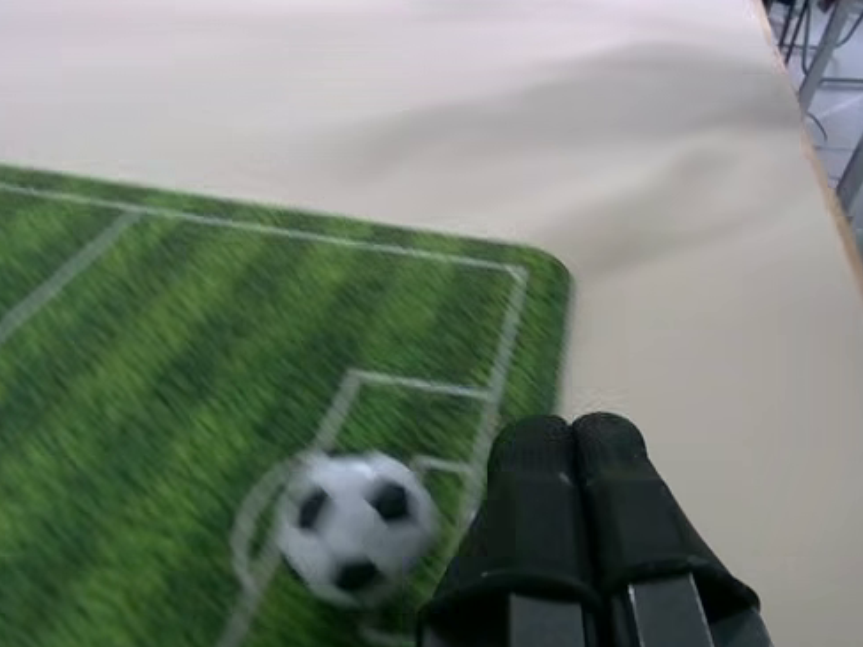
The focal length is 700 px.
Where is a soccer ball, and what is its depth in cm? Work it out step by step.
Location: (357, 523)
Opposite edges: (305, 586), (399, 461)
Span in the image = √((399 − 305)² + (586 − 461)²) = 156 px
Actual span ≈ 2.5 cm
Distance from the camera = focal length × actual span / span in the image = 700 × 2.5 / 156 = 11.2 cm
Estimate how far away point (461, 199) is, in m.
0.21
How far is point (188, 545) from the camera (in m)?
0.12
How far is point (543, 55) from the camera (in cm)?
30.6
